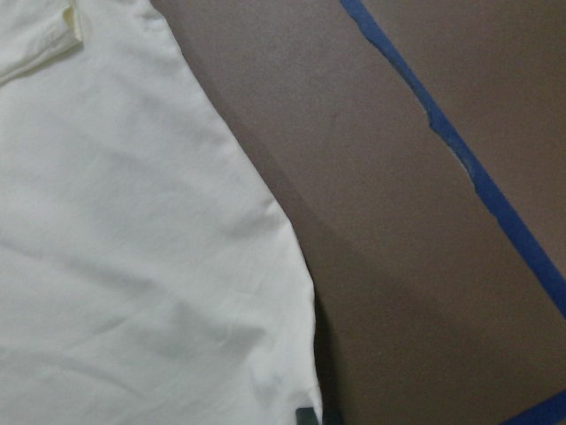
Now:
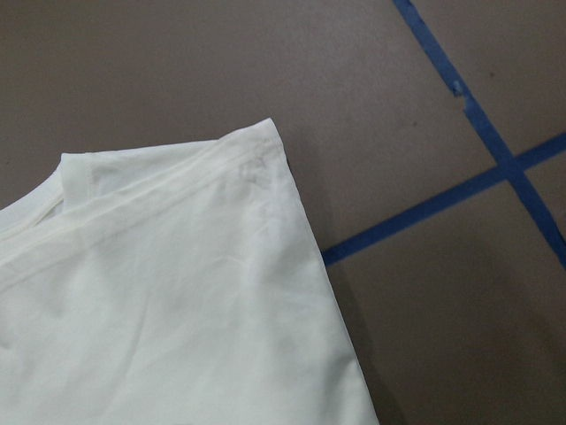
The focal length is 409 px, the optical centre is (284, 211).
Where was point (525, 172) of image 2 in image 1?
out of view
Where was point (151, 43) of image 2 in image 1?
out of view
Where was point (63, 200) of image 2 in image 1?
out of view
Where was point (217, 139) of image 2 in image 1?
out of view
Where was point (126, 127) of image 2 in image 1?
out of view
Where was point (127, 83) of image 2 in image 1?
out of view
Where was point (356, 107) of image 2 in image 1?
out of view
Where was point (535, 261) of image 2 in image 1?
out of view
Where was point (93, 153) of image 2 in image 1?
out of view
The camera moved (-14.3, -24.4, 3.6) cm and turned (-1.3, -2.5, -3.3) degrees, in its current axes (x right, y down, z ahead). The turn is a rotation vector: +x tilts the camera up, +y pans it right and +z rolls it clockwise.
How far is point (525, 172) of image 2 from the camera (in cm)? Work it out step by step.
In image 1: out of view, so can't triangulate
Depth ≈ 23.7 cm
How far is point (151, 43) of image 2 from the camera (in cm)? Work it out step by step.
In image 1: out of view, so can't triangulate
Depth ≈ 31.6 cm
